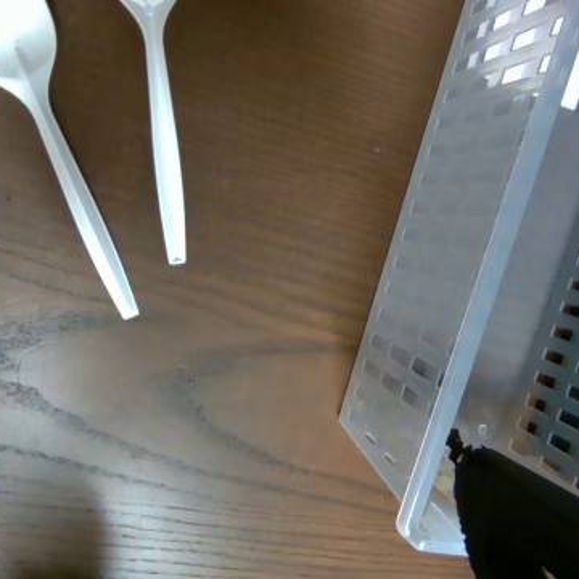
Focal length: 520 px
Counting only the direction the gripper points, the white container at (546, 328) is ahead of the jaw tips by 180 millimetres.
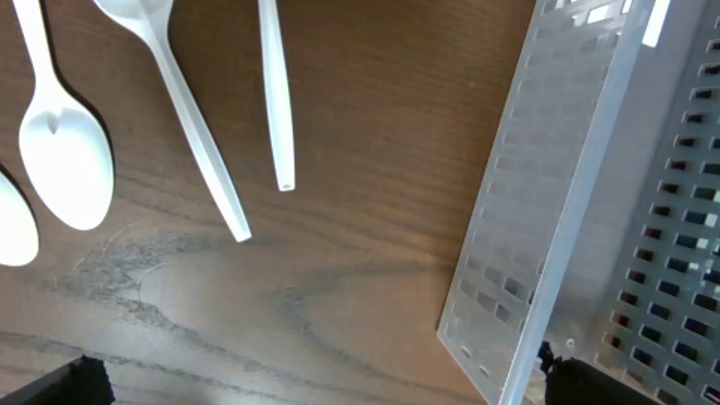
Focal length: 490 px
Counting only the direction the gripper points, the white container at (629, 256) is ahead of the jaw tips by 178 millimetres.
